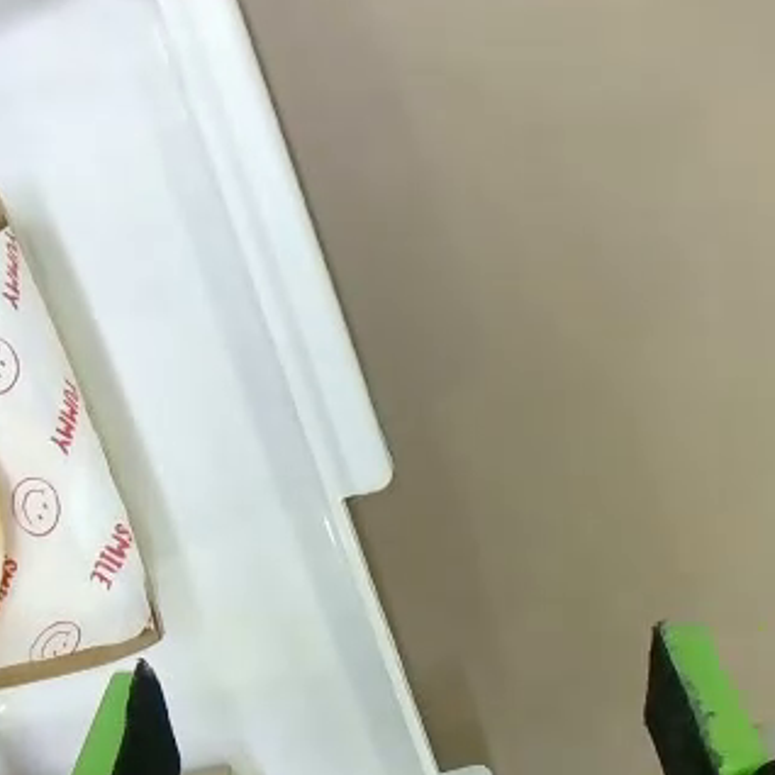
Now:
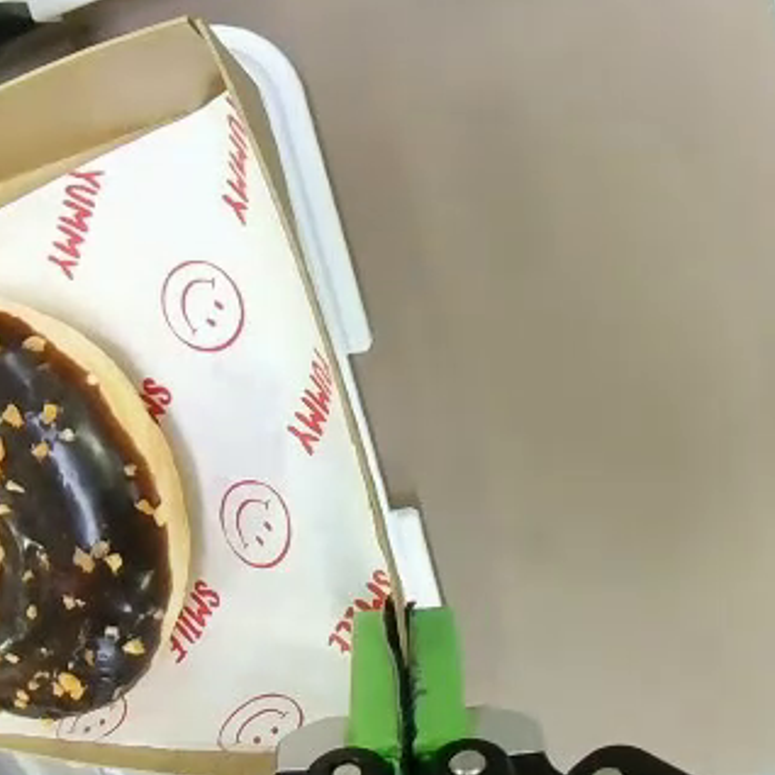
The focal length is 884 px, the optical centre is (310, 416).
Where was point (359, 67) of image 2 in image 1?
out of view
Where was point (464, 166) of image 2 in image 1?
[647, 103]
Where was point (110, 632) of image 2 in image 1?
moved
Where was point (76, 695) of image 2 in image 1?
moved
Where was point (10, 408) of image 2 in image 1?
moved
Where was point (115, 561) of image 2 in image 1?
moved
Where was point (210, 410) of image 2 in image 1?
moved
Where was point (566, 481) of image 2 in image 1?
out of view
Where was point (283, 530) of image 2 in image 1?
moved
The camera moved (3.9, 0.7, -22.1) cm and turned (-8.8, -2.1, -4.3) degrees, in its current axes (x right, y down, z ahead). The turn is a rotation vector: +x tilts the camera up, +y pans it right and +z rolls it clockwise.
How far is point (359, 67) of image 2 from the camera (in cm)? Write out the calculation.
Match in image 1: out of view, so can't triangulate
Depth by eye ≈ 42.3 cm
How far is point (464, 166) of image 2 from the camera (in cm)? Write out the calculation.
Match in image 1: (647, 103)
Lens distortion: too large to triangulate
Depth by eye ≈ 44.4 cm
